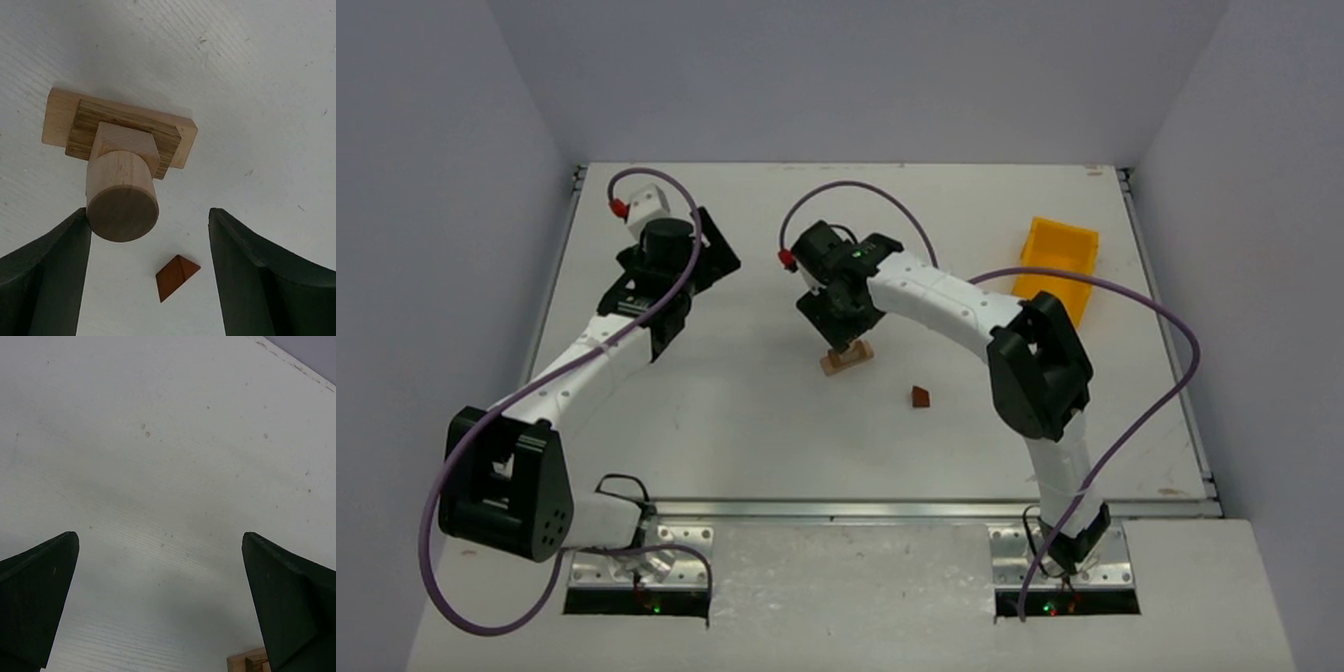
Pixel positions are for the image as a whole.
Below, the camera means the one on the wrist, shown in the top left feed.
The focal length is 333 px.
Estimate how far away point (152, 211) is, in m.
0.130
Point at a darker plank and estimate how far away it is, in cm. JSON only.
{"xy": [86, 128], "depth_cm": 17.7}
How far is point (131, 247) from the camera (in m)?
0.255
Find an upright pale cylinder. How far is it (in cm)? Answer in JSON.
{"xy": [122, 197], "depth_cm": 12.5}
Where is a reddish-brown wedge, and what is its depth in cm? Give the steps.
Position in the image: (177, 276)
Endpoints: (157, 289), (190, 260)
Size in pixels = √((190 - 157)² + (289 - 260)²) = 44 px
Actual size ≈ 3.5 cm
Depth = focal length · actual size / size in pixels = 333 · 3.5 / 44 = 26.5 cm
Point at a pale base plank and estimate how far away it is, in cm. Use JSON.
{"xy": [58, 120], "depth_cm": 18.6}
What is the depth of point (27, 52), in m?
0.176
